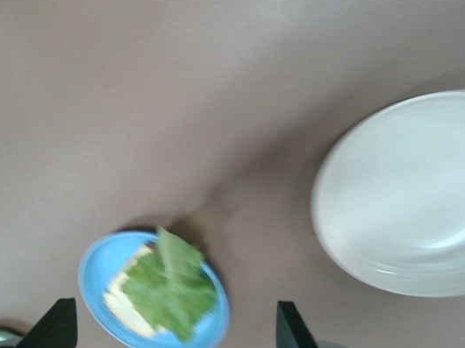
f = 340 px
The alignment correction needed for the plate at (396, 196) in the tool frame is 7.8 inches to the right and 1.1 inches up.
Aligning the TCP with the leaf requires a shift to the left.
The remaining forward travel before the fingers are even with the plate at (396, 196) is 6.4 inches.
